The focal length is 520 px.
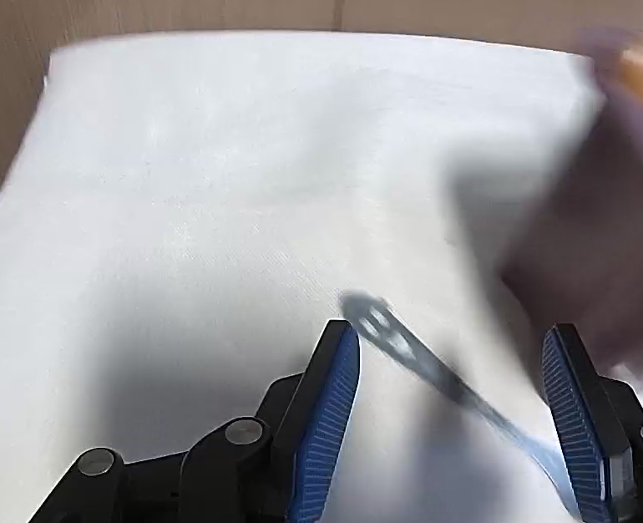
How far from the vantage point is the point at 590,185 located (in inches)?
4.94

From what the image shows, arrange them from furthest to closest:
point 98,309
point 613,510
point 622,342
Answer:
point 98,309 > point 622,342 > point 613,510

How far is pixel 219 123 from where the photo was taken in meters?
0.226

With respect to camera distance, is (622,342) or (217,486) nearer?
(217,486)

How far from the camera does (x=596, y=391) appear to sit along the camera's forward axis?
80 millimetres

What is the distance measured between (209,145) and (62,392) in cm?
12.0

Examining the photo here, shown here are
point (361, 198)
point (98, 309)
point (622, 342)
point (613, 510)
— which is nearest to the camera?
point (613, 510)

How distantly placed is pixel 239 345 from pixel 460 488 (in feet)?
0.289

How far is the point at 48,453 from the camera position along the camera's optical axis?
155mm

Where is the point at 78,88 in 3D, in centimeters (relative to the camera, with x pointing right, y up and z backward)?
(-13.1, 8.2, -23.6)

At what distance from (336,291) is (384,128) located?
0.085 m

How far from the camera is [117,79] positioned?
23.9 centimetres

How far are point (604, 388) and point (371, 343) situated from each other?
0.104 m

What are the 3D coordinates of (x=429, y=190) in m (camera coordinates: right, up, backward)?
(0.045, 0.030, -0.212)

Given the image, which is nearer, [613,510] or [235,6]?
[613,510]

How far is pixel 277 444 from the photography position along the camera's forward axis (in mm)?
82

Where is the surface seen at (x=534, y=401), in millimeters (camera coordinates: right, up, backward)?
(73, -52, -168)

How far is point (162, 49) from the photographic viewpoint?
25.0 centimetres

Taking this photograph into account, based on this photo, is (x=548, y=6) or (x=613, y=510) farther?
(x=548, y=6)

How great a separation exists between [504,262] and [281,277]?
0.281 feet

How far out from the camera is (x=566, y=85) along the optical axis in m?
0.253

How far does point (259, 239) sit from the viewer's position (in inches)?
7.77

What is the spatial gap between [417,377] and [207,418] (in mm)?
73
